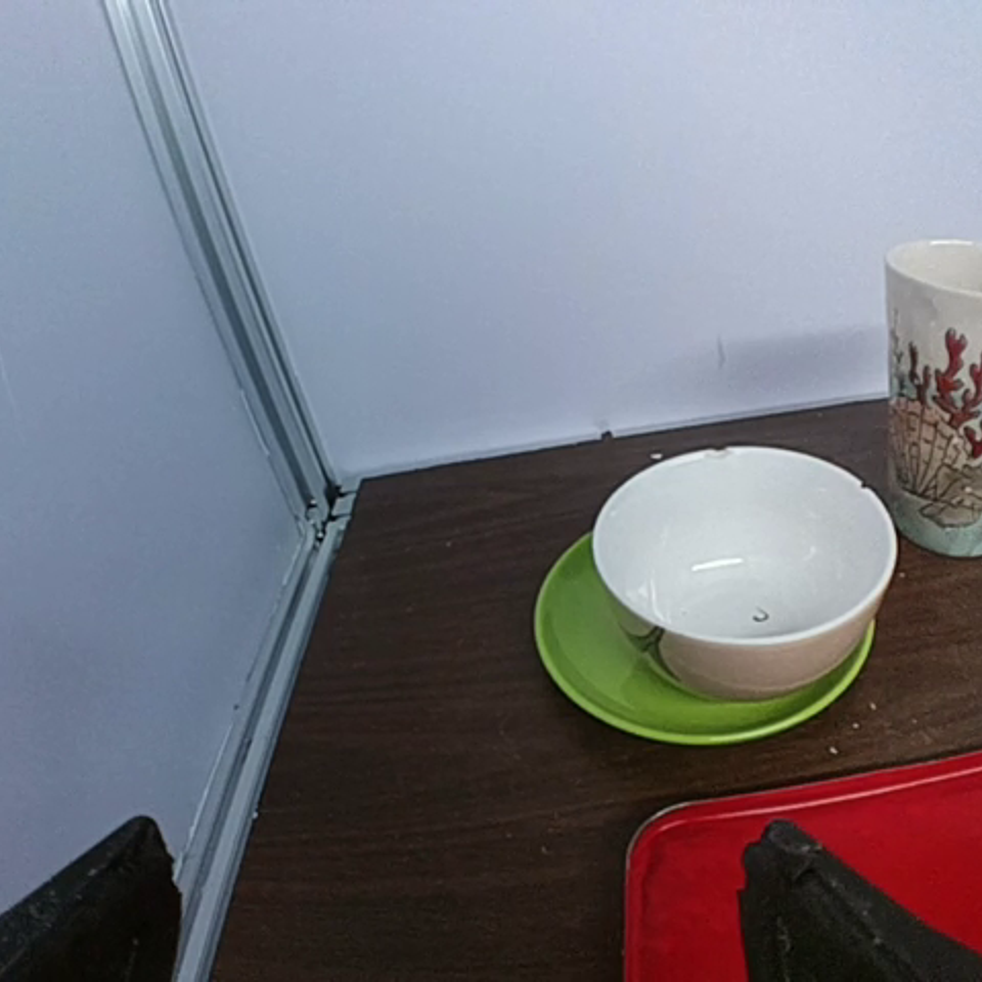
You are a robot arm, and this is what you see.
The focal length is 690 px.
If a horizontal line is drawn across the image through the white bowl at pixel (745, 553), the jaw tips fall below it.
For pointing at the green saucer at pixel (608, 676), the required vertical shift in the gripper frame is down.
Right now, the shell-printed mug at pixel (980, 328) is 27 cm from the gripper tips.
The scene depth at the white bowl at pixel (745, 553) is 29 cm.
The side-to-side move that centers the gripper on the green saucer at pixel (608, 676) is 6 cm right.
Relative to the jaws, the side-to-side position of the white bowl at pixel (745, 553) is 13 cm right.
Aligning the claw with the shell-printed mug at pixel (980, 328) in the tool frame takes 21 cm right and 7 cm up.
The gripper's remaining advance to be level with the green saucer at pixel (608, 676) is 16 cm.
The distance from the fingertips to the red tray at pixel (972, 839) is 21 cm.
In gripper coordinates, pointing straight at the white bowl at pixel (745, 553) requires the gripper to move down.
